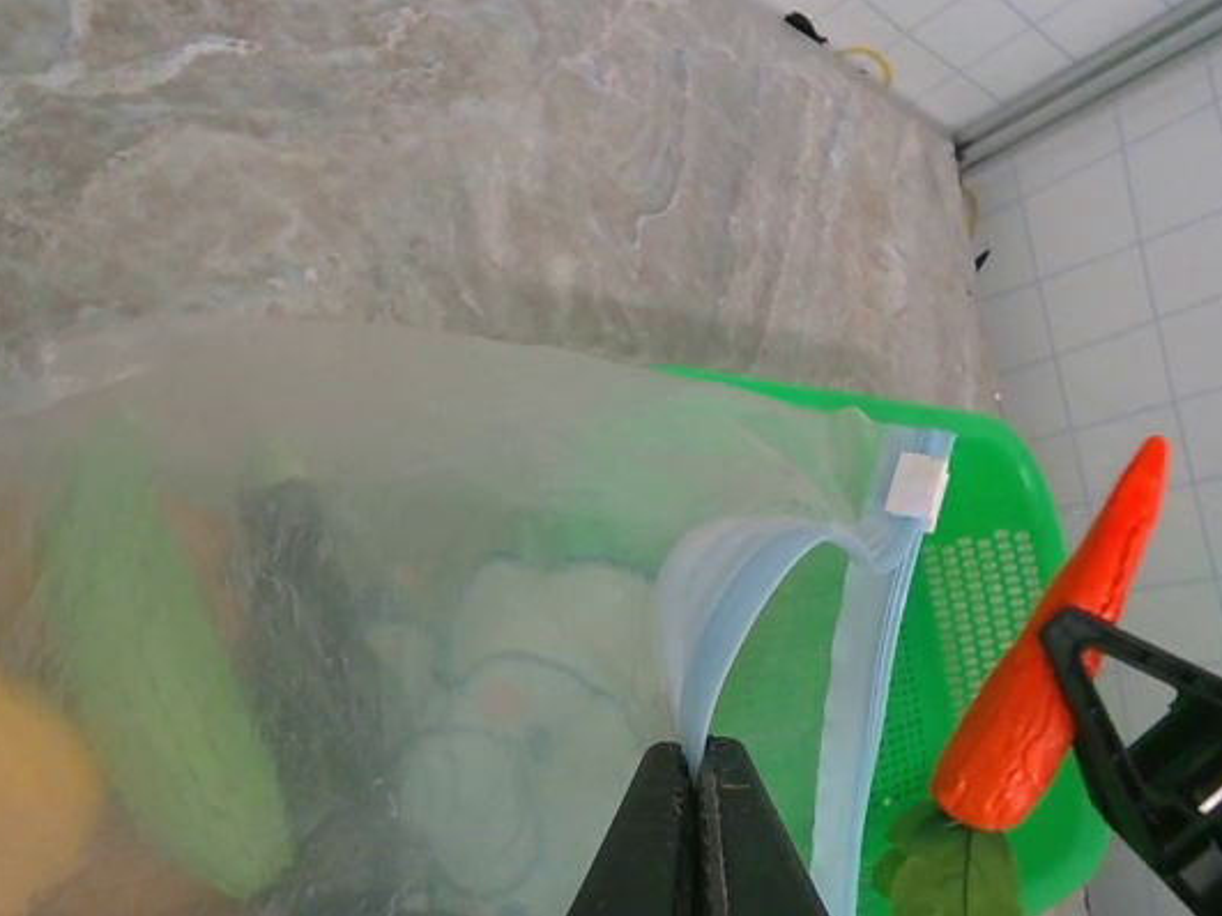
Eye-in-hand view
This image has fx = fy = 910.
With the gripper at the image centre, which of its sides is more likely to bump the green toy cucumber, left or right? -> Left.
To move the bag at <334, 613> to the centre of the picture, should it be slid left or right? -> Right.
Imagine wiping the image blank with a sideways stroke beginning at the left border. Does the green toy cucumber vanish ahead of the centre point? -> Yes.
